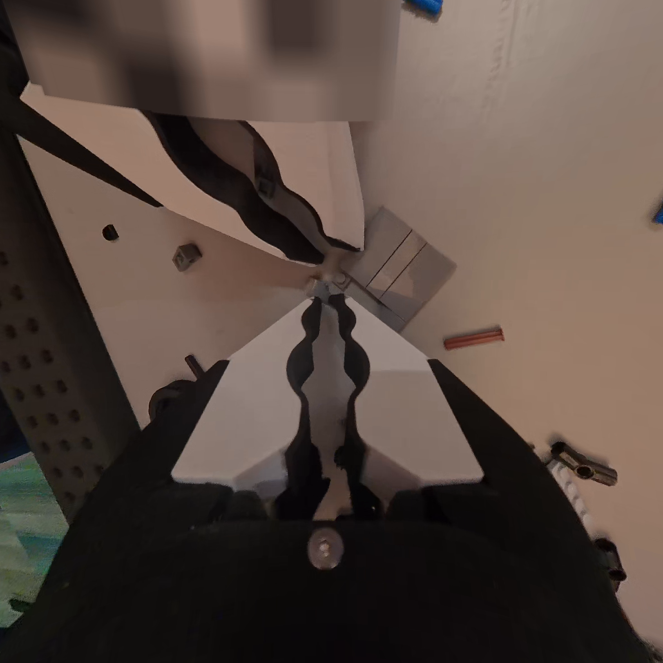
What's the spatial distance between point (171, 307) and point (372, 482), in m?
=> Just about 0.164 m.
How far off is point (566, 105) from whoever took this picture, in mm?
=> Roughly 111 mm from the viewpoint.
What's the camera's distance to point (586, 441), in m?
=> The camera is 0.139 m from point (586, 441).
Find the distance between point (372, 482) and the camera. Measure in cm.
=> That's 7.3 cm.
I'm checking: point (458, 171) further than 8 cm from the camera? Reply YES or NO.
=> YES
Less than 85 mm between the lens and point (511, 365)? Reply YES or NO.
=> NO
